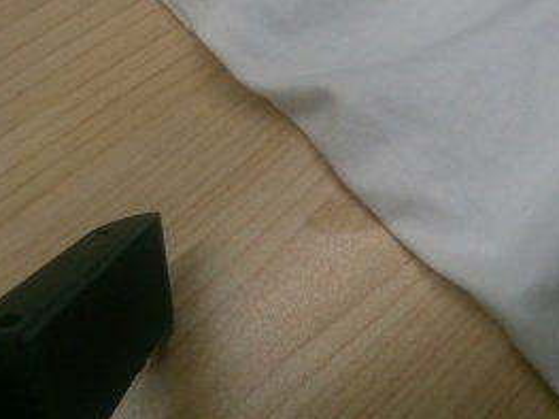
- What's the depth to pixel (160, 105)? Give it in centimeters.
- Approximately 12.4 cm
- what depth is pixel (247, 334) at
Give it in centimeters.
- Approximately 9.9 cm
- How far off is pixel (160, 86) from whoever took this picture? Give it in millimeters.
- Approximately 126 mm
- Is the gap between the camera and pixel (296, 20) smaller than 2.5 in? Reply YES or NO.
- NO
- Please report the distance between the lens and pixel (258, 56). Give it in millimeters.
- Approximately 124 mm
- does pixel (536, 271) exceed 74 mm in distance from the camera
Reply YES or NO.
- YES
